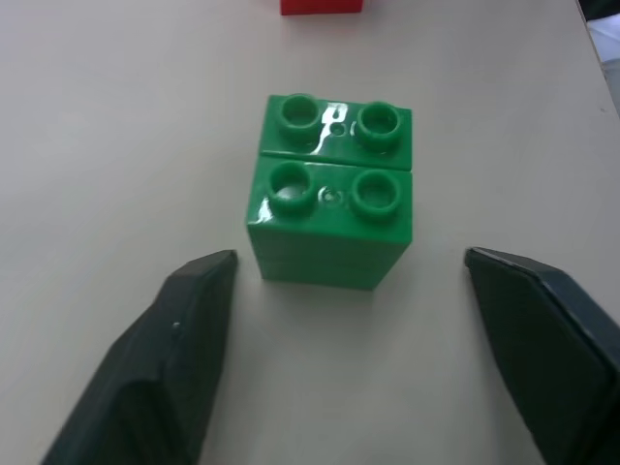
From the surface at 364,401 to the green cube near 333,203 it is 0.05 m.
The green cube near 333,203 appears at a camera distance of 0.08 m.
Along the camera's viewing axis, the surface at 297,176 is 0.08 m out.
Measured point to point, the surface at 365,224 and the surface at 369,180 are 0.01 m apart.
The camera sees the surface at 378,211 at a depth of 0.07 m.
